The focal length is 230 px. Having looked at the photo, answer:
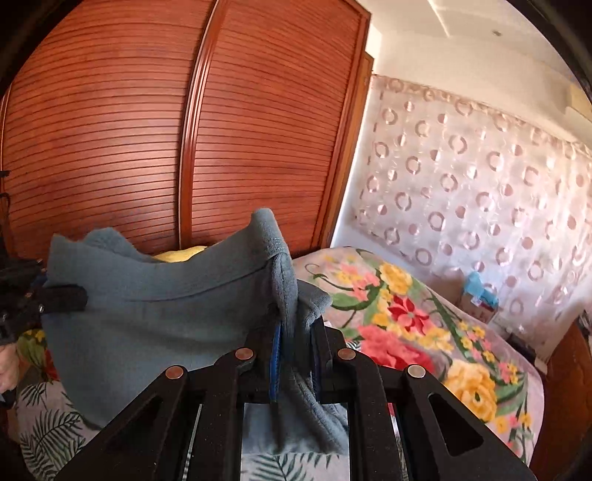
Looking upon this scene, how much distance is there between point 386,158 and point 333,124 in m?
1.002

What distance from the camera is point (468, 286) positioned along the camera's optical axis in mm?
1293

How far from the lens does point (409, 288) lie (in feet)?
3.401

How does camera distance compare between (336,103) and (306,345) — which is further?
(336,103)

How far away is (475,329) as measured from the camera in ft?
2.737

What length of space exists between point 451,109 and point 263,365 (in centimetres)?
189.6

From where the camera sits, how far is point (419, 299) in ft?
3.178

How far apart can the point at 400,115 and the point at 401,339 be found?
5.317 feet

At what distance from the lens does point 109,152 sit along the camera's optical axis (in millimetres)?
406

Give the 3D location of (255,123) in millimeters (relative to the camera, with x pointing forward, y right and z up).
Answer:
(652, -118, 420)

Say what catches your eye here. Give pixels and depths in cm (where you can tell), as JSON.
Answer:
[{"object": "floral blanket", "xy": [407, 315], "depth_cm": 86.2}, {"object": "pants", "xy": [155, 318]}, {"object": "wooden slatted wardrobe", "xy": [185, 130], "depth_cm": 52.0}]

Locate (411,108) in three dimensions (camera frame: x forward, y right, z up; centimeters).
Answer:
(135.9, 90.3, 112.4)

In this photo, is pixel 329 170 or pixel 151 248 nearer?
pixel 151 248

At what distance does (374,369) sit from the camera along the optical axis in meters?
0.071

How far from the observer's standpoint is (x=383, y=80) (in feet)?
4.708

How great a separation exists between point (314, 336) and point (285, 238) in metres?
0.930

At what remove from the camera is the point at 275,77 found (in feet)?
1.941

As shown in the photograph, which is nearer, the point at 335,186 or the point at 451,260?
the point at 335,186
